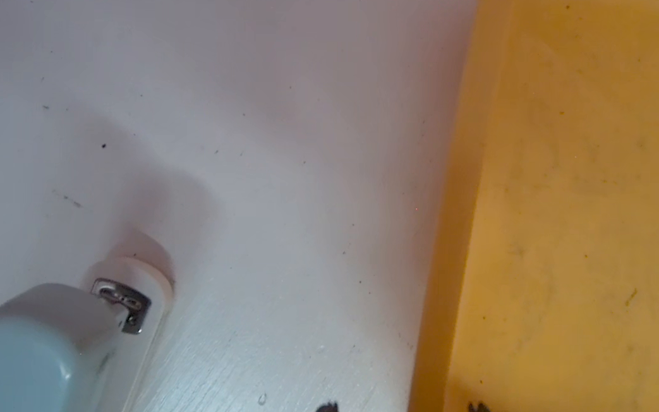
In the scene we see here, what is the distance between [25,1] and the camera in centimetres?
16.9

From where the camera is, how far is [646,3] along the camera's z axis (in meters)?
0.139

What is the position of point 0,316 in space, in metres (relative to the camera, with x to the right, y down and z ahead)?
(-0.081, 0.026, 0.123)

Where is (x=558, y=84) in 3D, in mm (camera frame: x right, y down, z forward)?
(87, -43, 147)

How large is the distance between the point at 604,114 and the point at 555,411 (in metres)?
0.109

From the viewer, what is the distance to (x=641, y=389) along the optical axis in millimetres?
150

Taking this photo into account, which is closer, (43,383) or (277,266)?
(43,383)

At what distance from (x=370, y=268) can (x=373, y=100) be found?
0.059 metres

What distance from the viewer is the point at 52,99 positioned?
0.554 ft

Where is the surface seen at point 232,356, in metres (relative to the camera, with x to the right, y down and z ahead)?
(-0.034, 0.052, 0.168)

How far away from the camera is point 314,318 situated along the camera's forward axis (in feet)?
0.538

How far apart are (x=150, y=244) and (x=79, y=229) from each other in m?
0.025

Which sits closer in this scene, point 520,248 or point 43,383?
point 43,383

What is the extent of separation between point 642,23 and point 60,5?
0.214 meters

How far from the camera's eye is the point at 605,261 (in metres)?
0.149

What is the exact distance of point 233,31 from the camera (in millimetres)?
161

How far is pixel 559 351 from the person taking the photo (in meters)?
0.153

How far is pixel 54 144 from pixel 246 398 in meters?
0.111

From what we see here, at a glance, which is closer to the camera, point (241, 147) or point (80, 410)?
point (80, 410)

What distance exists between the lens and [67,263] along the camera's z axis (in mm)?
171

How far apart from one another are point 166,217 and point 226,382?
0.202 feet
